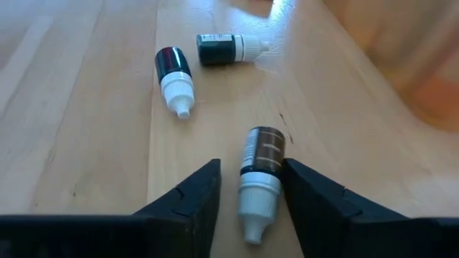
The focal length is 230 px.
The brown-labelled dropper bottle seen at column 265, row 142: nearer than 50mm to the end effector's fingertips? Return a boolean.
true

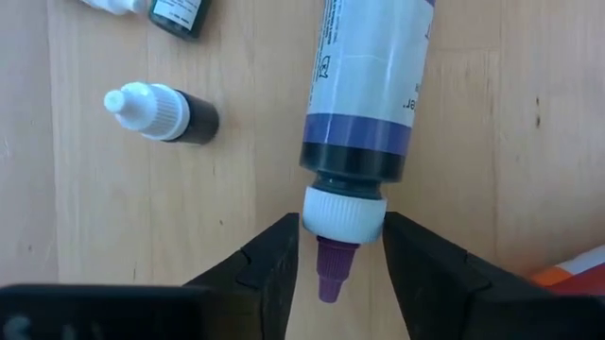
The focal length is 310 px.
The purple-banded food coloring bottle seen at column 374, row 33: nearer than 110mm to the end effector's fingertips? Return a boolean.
true

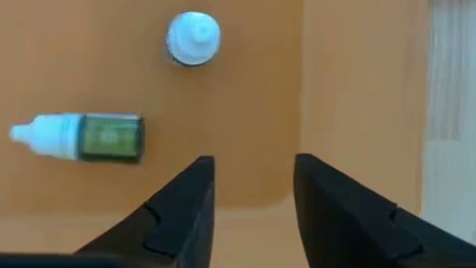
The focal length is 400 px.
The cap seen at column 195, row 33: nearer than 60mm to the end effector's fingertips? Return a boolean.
true

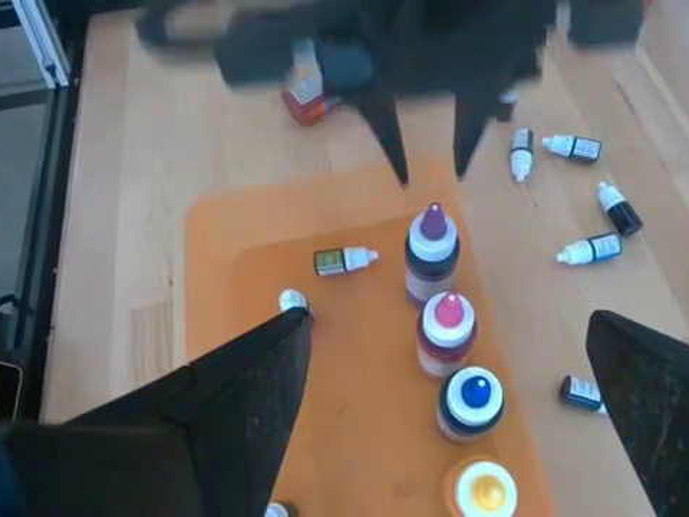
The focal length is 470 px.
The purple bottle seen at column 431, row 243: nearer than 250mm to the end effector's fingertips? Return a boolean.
true

